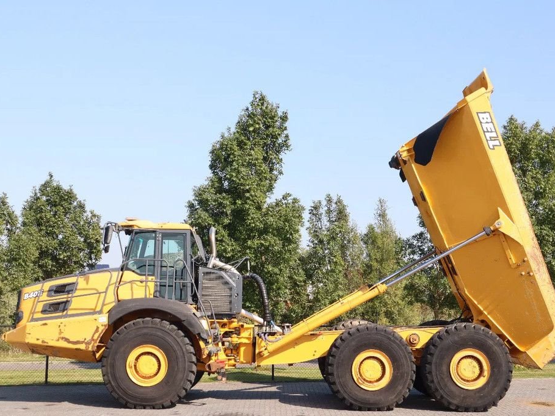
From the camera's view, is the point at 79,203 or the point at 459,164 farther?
the point at 79,203

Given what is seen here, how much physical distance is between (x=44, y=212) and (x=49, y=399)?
741 inches

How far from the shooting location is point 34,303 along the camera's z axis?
38.1ft

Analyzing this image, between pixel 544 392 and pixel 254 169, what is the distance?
390 inches

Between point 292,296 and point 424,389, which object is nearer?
point 424,389

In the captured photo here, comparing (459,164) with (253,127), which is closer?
(459,164)

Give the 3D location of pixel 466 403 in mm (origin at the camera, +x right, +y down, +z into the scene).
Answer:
(3163, 3270, 11091)

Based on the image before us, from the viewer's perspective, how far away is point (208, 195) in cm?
1882

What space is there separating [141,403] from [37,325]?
2193 millimetres

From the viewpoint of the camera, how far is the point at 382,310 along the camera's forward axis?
29.8 metres

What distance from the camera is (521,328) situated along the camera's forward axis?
1145 centimetres

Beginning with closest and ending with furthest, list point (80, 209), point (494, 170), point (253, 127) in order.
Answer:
point (494, 170), point (253, 127), point (80, 209)

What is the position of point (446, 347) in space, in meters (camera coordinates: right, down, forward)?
(2.84, 2.35, 11.20)

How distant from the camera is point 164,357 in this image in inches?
434

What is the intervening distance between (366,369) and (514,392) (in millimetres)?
4367

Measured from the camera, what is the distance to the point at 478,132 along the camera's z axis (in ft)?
36.6

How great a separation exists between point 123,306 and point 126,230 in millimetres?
1390

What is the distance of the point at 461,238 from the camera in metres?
11.6

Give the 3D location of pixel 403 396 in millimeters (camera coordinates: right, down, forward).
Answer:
(2096, 3149, 11080)

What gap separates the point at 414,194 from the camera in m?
11.9

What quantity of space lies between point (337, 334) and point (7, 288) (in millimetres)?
20878

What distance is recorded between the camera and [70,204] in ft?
101

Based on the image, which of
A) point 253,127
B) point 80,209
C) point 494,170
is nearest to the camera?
point 494,170
